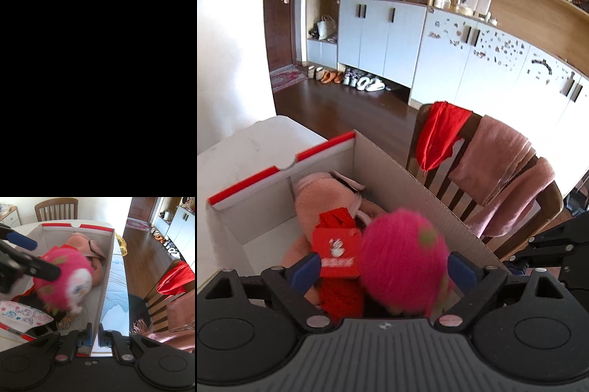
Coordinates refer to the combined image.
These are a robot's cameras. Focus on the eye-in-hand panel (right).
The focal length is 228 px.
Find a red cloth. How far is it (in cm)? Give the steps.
Location: (438, 132)
Endpoints: (421, 128), (454, 144)
Apparent size = sqrt((454 - 421)^2 + (144 - 128)^2) = 37 px
Physical size ≈ 9.4 cm
Distance from the camera = focal length * physical size / apparent size = 228 * 9.4 / 37 = 57.9 cm
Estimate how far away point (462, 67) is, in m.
1.415
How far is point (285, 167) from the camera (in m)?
0.241
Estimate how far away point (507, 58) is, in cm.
115.4
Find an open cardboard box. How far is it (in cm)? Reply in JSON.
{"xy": [281, 172], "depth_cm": 24.0}
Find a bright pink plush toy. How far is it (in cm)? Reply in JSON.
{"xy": [402, 256], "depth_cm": 15.2}
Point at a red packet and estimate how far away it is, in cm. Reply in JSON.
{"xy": [337, 250], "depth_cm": 20.1}
